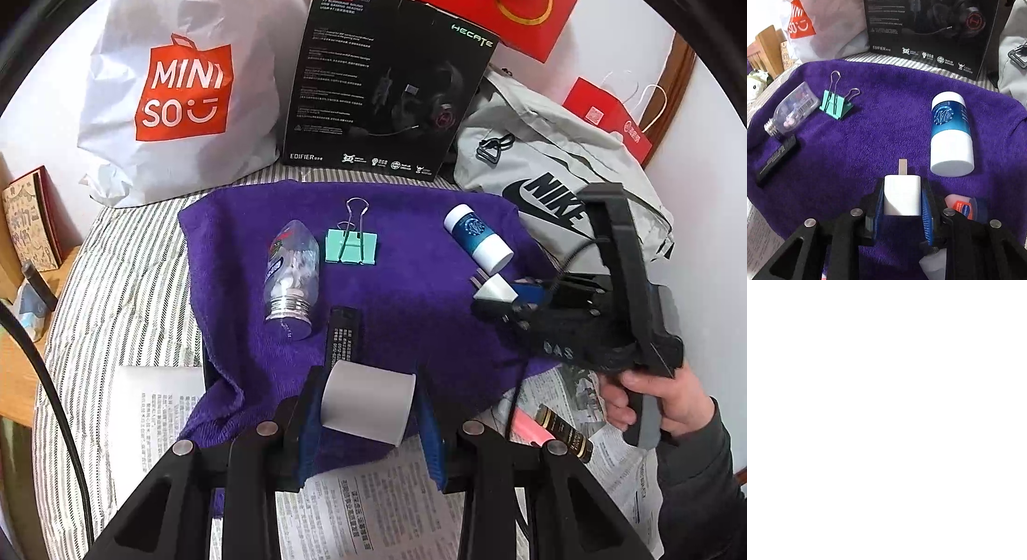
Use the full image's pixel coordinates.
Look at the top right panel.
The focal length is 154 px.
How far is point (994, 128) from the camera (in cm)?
14.6
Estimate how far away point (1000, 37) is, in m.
0.151
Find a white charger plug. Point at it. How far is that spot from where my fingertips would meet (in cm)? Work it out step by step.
Where the fingertips would meet: pixel (904, 186), depth ≈ 12.9 cm
White charger plug: pixel (902, 195), depth ≈ 9.9 cm
Ahead = object depth − fingertip depth = 9.9 − 12.9 = -3.0 cm
Right of the fingertips ≈ -0.1 cm
Down from the fingertips ≈ -0.2 cm
Straight-line distance = √(ahead² + right² + down²) = √((-3.0)² + (-0.1)² + (-0.2)²) = 3.0 cm
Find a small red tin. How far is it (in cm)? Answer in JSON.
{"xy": [966, 207], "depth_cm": 9.8}
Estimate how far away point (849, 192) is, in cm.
12.5
